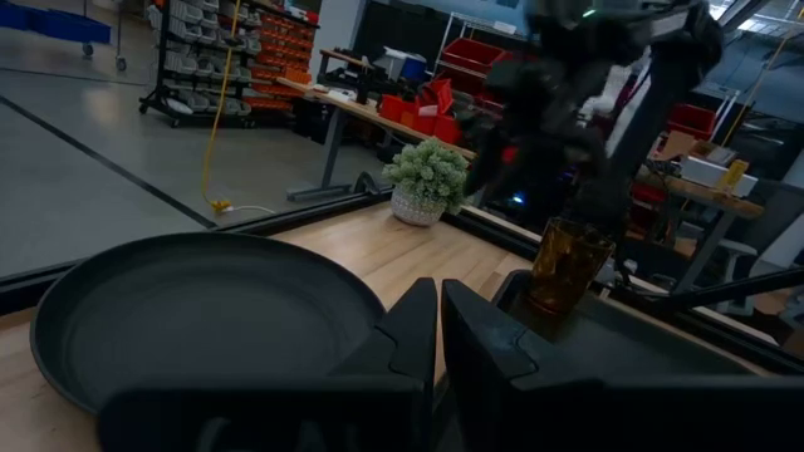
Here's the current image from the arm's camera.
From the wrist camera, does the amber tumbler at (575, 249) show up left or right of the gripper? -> That's right.
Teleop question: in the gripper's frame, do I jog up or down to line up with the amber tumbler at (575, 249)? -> Move down.
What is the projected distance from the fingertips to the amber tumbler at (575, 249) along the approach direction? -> Still 374 mm.
